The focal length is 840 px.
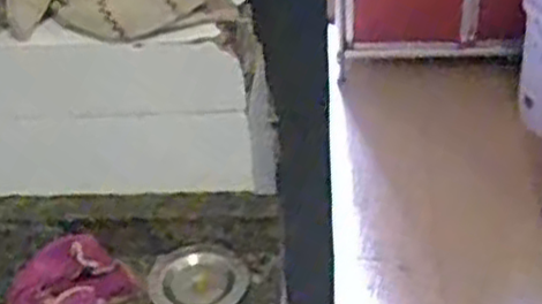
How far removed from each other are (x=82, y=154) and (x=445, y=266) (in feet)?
4.655

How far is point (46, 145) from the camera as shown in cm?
73.6

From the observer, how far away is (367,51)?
2.249 m

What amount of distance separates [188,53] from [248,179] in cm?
14.4

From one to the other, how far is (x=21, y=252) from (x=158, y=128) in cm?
16.3

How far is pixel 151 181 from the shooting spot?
0.761m

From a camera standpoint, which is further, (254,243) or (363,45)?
(363,45)

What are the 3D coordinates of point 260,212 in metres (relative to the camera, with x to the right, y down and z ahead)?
(-0.010, 0.054, 0.752)

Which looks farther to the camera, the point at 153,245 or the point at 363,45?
the point at 363,45

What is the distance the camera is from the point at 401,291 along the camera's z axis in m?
1.716

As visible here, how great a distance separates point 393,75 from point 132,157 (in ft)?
5.212

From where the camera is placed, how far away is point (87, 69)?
2.252ft

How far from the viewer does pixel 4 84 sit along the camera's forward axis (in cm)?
69.9

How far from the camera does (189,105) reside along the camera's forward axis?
70.1 cm

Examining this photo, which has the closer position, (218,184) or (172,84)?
(172,84)

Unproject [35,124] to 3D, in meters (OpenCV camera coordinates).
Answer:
(-0.201, -0.023, 0.725)

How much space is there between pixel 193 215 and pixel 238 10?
0.184m

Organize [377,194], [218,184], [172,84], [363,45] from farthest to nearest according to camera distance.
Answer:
[363,45] > [377,194] > [218,184] > [172,84]

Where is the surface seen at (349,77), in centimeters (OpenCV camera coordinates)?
(20.9, -19.6, 223.0)

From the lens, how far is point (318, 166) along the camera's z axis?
3.303 ft

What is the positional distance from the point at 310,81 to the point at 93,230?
304mm

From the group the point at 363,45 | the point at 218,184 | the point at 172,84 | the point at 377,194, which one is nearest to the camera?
the point at 172,84

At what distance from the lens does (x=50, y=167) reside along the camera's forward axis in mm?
750
